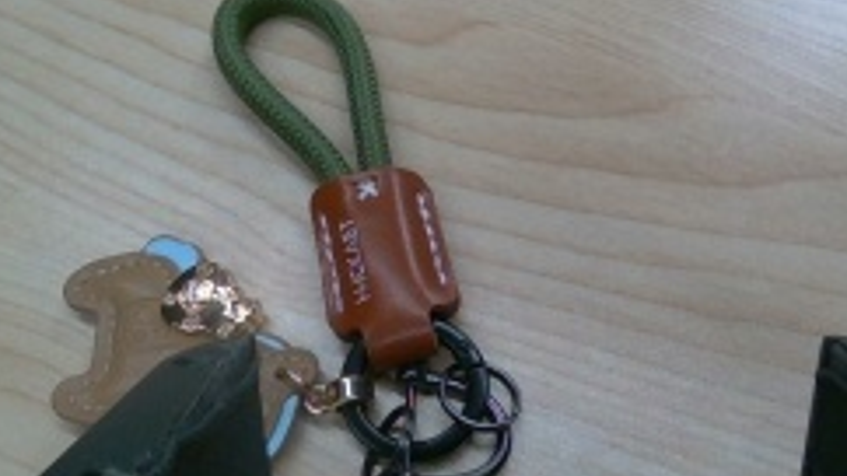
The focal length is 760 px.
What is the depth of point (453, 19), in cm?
18.2
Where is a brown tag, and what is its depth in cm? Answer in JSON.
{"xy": [390, 288], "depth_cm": 14.2}
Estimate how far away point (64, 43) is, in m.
0.183
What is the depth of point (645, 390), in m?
0.145
